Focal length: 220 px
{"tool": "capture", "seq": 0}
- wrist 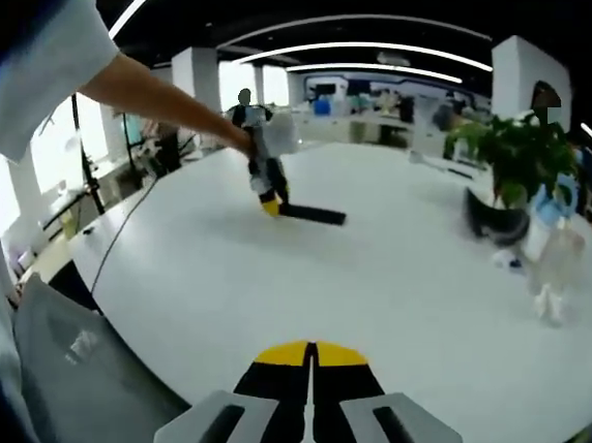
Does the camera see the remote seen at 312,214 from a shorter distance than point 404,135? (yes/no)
yes

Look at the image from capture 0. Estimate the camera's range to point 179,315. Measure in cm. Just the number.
25.2

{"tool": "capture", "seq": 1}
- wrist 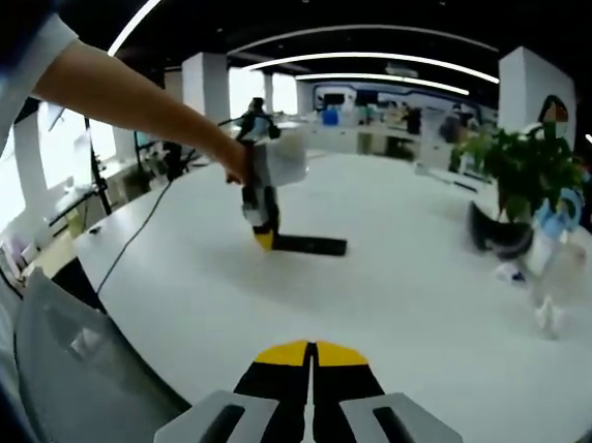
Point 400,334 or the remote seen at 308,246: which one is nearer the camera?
point 400,334

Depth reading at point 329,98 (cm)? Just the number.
485.4

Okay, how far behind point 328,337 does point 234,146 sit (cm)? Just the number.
5.0

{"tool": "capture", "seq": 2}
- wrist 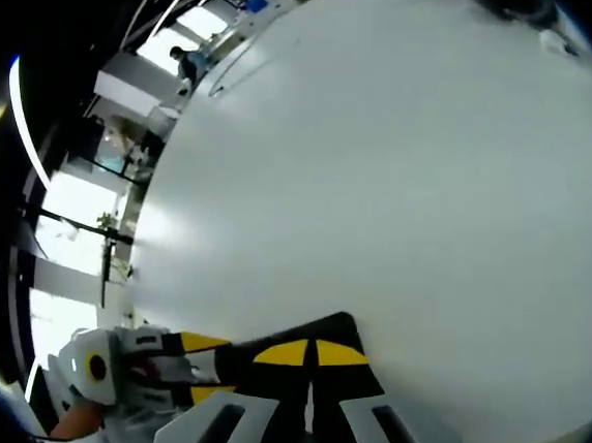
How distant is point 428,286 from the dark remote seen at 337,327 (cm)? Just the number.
6.1

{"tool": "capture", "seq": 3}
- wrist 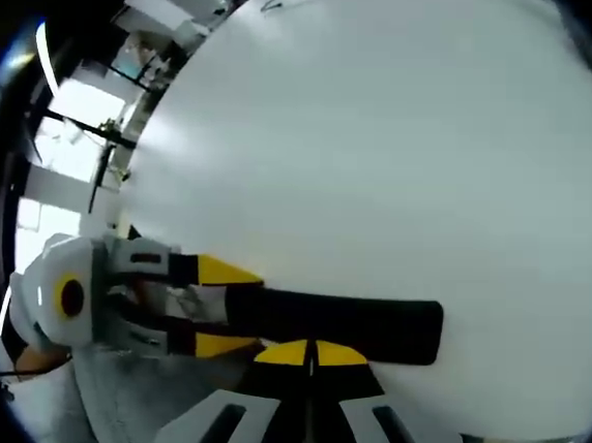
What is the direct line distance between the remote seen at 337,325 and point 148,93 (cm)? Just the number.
224.2

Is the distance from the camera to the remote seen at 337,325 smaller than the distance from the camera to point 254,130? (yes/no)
yes

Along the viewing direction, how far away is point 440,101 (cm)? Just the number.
12.2

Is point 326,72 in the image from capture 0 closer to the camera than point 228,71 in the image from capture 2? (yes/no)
no

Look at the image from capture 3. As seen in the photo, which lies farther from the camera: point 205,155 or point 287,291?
point 205,155

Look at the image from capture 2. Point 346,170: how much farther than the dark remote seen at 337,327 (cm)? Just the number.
4.5

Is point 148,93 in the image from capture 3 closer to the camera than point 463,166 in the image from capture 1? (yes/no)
yes

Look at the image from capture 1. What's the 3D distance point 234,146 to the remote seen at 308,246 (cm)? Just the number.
20.9

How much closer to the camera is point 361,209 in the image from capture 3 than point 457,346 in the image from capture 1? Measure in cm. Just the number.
4.7

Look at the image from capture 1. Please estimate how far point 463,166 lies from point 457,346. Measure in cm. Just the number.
260.6

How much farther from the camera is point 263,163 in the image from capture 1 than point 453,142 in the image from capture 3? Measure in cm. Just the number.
17.3

